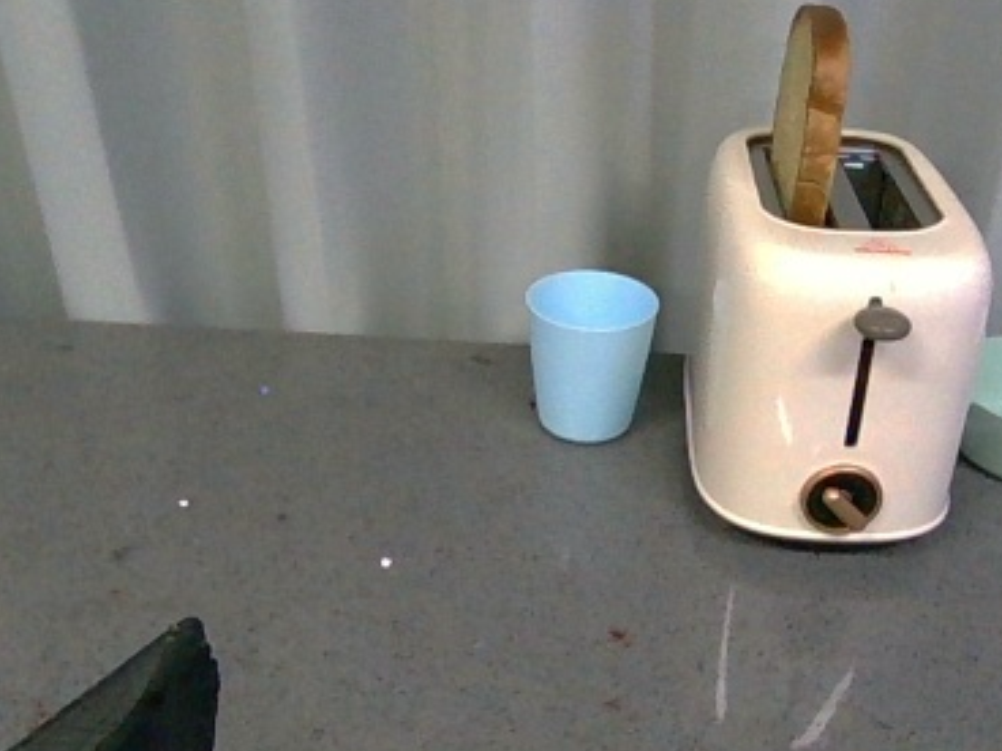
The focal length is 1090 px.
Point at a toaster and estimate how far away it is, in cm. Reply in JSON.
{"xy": [831, 360], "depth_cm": 50.8}
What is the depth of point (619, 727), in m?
0.46
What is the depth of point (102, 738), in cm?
8.0
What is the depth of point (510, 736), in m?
0.46
